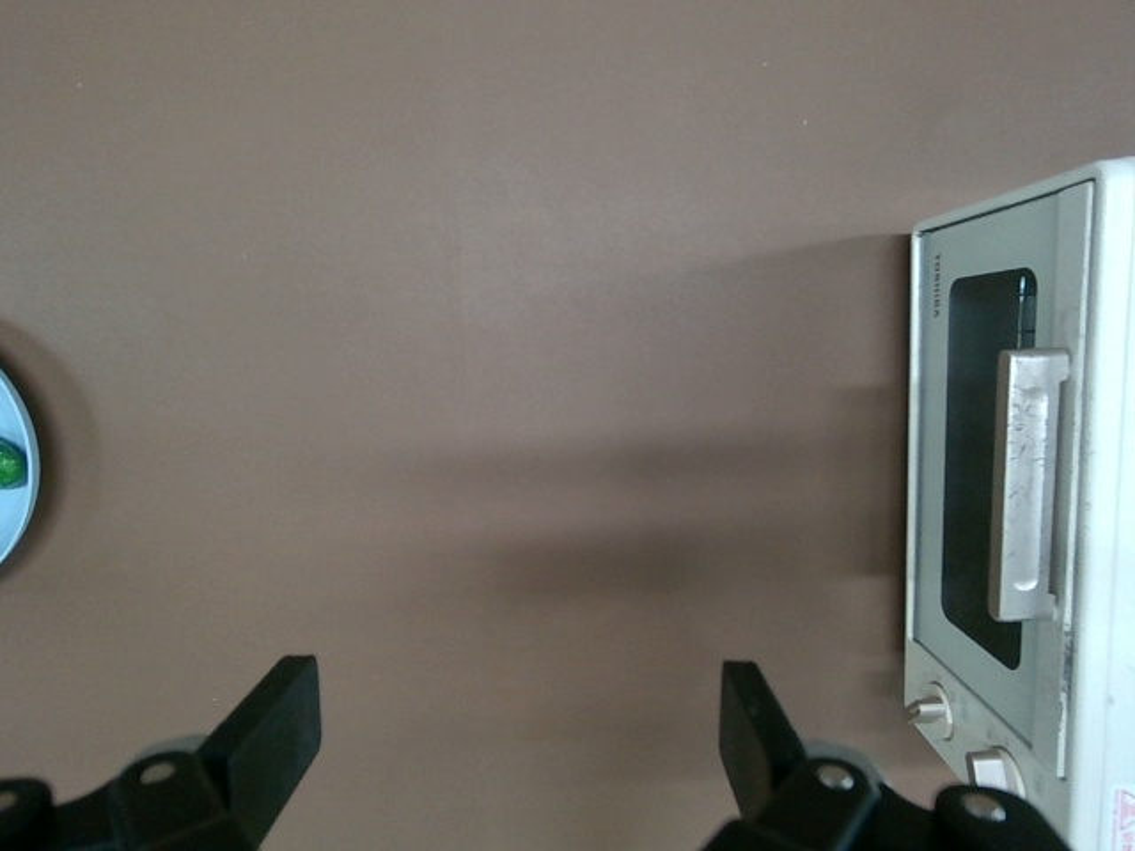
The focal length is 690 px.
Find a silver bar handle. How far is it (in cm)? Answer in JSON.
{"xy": [1031, 373], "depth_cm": 32.1}
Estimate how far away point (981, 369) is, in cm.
39.8
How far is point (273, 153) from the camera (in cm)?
49.1
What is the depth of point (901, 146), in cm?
48.9
